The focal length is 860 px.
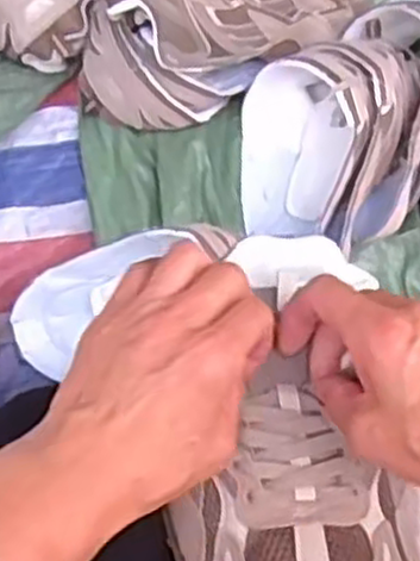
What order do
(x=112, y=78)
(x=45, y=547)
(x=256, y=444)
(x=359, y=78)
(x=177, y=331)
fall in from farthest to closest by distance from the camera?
(x=112, y=78) > (x=359, y=78) > (x=256, y=444) > (x=177, y=331) > (x=45, y=547)

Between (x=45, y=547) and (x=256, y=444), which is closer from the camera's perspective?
(x=45, y=547)

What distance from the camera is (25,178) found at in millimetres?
922

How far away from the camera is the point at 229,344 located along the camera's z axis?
0.373 metres

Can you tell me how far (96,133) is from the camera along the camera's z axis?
922 mm

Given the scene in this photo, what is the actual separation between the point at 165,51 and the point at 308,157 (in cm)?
18.1

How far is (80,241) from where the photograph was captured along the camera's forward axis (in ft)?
2.962

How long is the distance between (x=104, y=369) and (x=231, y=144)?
58.3cm

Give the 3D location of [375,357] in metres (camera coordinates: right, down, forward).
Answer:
(0.072, 0.034, 0.375)

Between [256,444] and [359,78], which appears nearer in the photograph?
[256,444]

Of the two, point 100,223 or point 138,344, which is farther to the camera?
point 100,223

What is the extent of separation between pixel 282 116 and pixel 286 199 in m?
0.094

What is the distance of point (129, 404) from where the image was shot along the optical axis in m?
0.357

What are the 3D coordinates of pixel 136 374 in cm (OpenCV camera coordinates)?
(-3.1, 4.0, 36.5)

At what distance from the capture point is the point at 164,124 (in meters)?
0.898

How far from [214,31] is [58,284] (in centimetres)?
27.7

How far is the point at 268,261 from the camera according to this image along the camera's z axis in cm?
50.4

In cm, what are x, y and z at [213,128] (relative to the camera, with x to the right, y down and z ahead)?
(0.4, -16.3, 92.3)

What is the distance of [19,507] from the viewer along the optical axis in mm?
328

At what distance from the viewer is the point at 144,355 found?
368 mm

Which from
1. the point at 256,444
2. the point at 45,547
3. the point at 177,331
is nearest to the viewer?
the point at 45,547

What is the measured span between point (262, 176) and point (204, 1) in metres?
0.204

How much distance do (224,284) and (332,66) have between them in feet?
1.519
